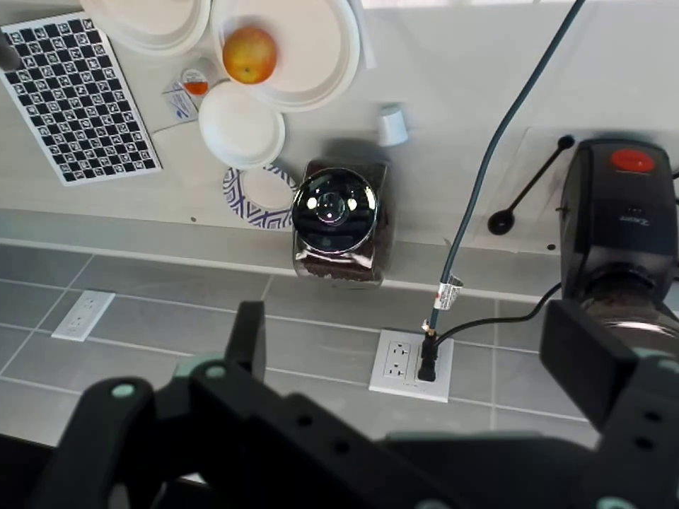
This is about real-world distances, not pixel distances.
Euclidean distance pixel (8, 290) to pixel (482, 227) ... 766 mm
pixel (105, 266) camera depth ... 852 mm
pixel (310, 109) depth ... 663 mm
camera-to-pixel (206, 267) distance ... 832 mm
